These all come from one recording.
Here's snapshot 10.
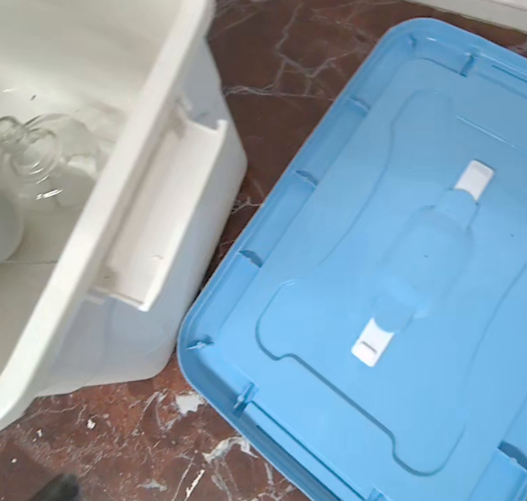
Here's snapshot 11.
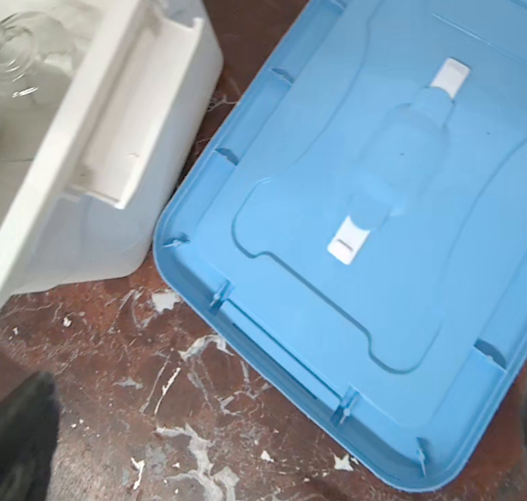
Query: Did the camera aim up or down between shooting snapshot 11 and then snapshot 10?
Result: up
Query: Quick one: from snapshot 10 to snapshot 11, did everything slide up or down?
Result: up
